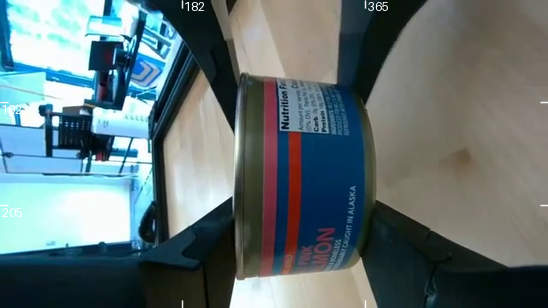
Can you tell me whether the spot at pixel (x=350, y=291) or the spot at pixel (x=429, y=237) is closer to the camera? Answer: spot at pixel (x=429, y=237)
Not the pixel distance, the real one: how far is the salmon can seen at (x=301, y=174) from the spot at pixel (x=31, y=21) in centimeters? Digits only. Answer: 389.8
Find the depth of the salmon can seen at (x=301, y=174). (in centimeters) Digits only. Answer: 7.9
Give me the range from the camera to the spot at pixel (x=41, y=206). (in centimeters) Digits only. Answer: 389.8
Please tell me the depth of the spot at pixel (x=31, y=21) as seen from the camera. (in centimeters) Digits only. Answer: 276.5
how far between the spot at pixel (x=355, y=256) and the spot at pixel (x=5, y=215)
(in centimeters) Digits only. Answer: 512.6
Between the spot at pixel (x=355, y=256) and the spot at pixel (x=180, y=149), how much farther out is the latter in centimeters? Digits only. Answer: 39.6
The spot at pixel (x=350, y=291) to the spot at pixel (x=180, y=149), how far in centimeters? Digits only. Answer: 39.2
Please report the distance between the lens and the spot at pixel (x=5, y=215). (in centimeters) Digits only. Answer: 364.5
